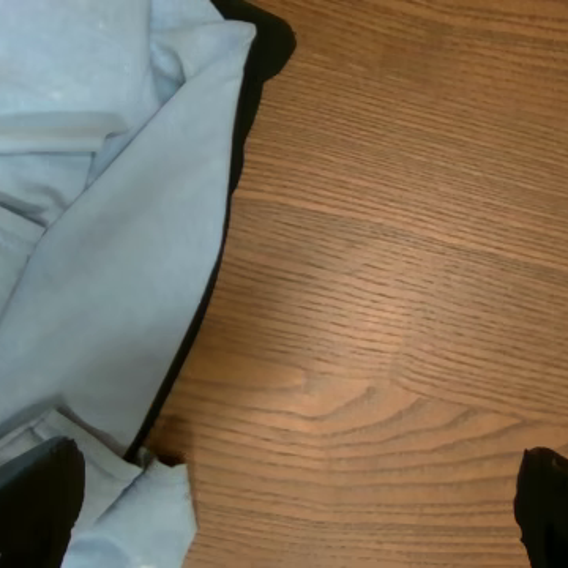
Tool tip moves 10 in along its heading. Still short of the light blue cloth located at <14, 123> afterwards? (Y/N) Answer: N.
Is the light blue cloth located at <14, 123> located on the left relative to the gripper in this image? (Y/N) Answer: Y.
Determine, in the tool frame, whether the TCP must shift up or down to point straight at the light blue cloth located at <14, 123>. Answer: Up.
